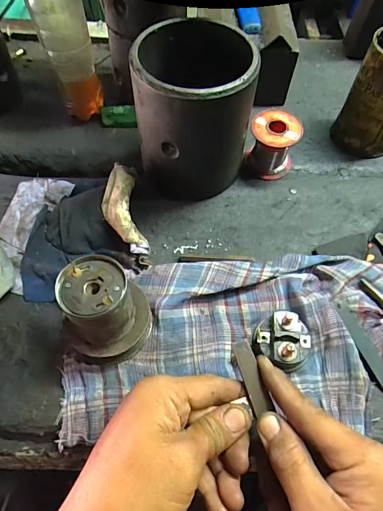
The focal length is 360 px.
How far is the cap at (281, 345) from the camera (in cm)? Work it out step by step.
Edge pixels: (258, 325), (309, 354)
Actual size ~ 4.8 cm
Size in the image = sqrt((309 - 258)**2 + (354 - 325)**2) = 59 px
Depth = focal length * actual size / size in the image = 360 * 4.8 / 59 = 29.3 cm
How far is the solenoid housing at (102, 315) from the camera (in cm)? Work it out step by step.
Edge pixels: (101, 255), (101, 364)
Actual size ~ 8.6 cm
Size in the image = 364 - 255 = 109 px
Depth = focal length * actual size / size in the image = 360 * 8.6 / 109 = 28.4 cm
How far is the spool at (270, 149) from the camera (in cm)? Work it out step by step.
Edge pixels: (285, 111), (258, 178)
Actual size ~ 8.0 cm
Size in the image = sqrt((285 - 258)**2 + (178 - 111)**2) = 72 px
Depth = focal length * actual size / size in the image = 360 * 8.0 / 72 = 40.0 cm
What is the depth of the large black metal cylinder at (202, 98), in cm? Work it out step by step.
Edge pixels: (194, 18), (194, 201)
Actual size ~ 18.3 cm
Size in the image = 201 - 18 = 183 px
Depth = focal length * actual size / size in the image = 360 * 18.3 / 183 = 36.0 cm
